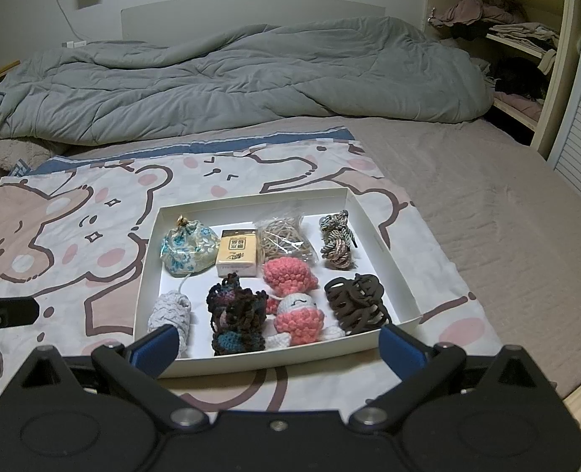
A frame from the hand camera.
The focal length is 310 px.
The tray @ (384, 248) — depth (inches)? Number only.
16.2
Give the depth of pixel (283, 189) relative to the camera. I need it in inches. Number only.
23.4
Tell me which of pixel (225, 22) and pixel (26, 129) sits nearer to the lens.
pixel (26, 129)
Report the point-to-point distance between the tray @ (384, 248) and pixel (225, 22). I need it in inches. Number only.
47.4
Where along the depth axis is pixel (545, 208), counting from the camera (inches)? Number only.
23.8
